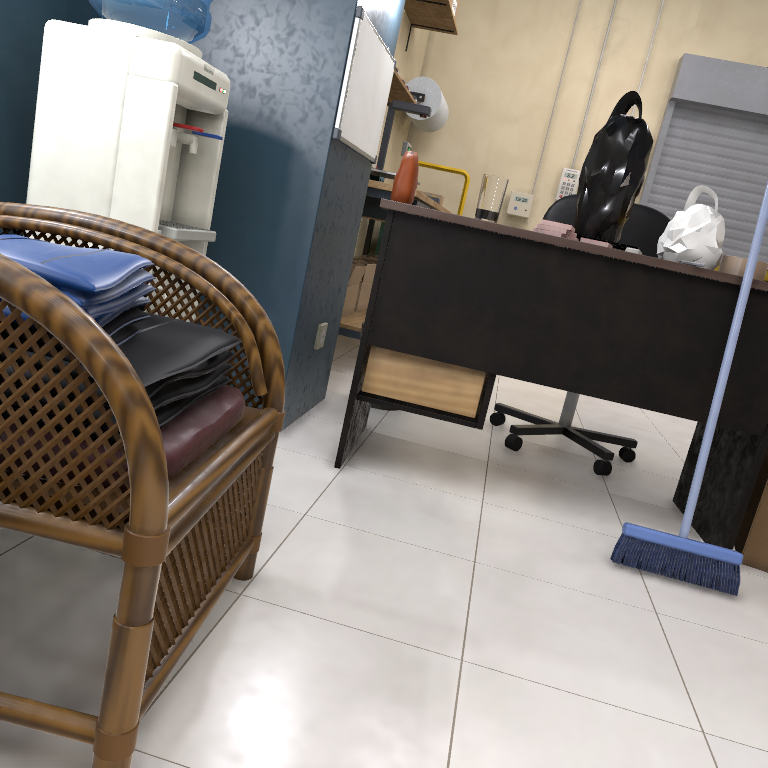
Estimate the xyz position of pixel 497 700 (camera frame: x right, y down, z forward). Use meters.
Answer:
(0.178, 0.497, 1.125)

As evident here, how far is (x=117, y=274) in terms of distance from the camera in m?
0.884

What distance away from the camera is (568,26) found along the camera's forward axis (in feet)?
19.794

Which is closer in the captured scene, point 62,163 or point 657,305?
point 62,163

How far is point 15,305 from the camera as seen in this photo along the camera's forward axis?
70.0 centimetres

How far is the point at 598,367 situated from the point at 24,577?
54.49 inches

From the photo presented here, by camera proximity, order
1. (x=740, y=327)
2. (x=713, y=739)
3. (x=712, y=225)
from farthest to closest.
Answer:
(x=712, y=225), (x=740, y=327), (x=713, y=739)

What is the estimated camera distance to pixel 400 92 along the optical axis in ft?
15.380

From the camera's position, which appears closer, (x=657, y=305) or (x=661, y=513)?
(x=657, y=305)

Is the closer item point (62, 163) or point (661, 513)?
point (62, 163)

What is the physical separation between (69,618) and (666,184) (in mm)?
6108

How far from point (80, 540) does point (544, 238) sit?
4.526ft

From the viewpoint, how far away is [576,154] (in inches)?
243.20

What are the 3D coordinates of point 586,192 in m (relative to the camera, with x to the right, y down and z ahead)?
(0.592, -0.560, 2.094)

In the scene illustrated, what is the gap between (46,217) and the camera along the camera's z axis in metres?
1.212

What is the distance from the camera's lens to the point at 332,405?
2.649 meters

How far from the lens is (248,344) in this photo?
120.4 centimetres

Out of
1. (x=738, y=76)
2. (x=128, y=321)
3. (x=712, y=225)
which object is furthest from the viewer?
(x=738, y=76)

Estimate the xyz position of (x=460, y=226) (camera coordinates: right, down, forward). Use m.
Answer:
(0.196, -0.404, 1.839)

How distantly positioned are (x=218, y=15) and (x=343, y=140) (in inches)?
18.55

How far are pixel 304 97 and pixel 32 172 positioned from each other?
0.744 meters

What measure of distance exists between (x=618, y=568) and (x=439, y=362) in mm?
686

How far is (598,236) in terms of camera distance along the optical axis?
82.64 inches
